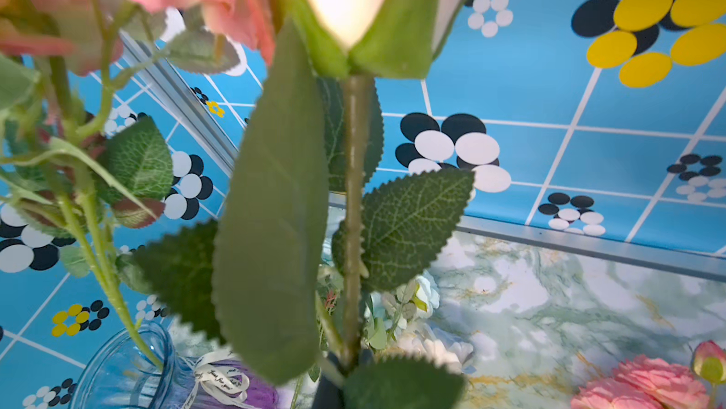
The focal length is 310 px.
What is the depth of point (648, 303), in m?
0.36
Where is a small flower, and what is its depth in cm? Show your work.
Pixel: (665, 380)
Edges: (655, 398), (673, 365)
Size in pixels = √((673 − 655)² + (398 − 365)²) = 38 px
Physical size ≈ 3.4 cm
Distance from the camera = focal length × physical size ÷ size in pixels = 310 × 3.4 ÷ 38 = 27.7 cm
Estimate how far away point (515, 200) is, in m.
0.46
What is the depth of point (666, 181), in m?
0.34
